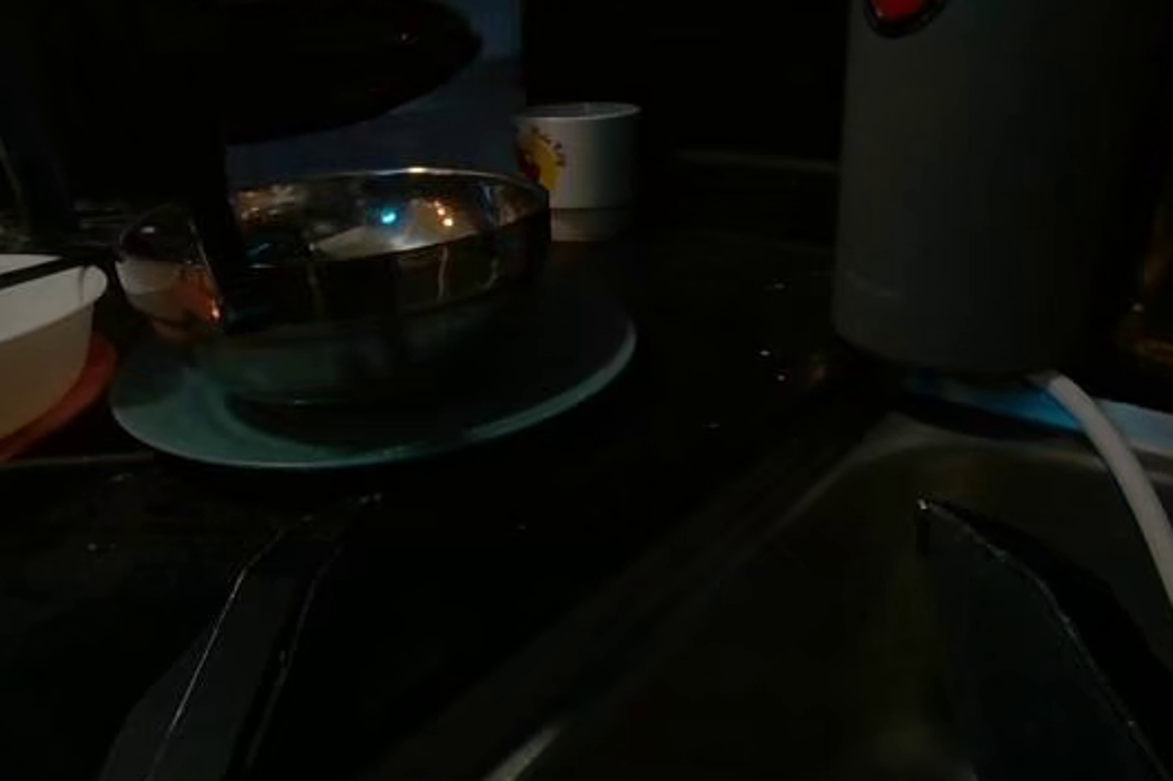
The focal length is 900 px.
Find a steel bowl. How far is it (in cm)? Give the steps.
Pixel: (386, 271)
Edges: (131, 301), (535, 276)
Size in pixels = √((535 - 131)² + (301 - 276)²) = 405 px
True size ≈ 14.7 cm
Distance = focal length · true size / size in pixels = 900 · 14.7 / 405 = 32.7 cm
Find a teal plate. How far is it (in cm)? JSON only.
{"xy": [572, 348], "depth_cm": 38.3}
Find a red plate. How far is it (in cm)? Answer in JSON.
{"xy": [100, 381], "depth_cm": 36.7}
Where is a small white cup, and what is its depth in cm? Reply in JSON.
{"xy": [576, 149], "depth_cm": 57.0}
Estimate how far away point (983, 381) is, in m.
0.403
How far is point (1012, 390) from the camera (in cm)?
39.8
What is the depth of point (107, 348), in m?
0.393
